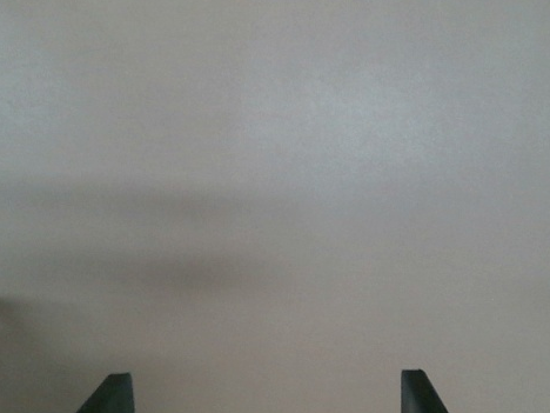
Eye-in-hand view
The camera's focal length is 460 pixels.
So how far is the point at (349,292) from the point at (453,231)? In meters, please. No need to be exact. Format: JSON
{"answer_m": 0.15}
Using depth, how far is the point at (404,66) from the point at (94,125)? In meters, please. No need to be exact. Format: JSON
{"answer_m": 0.37}
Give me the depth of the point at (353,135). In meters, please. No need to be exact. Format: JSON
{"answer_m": 0.54}
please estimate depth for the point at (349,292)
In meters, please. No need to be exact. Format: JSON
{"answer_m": 0.57}
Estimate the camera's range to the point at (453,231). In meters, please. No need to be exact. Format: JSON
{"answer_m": 0.55}
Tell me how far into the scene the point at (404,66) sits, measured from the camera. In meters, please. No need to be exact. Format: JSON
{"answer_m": 0.53}
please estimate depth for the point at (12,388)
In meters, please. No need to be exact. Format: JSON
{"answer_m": 0.59}
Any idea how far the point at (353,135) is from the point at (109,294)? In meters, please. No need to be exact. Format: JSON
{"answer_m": 0.36}
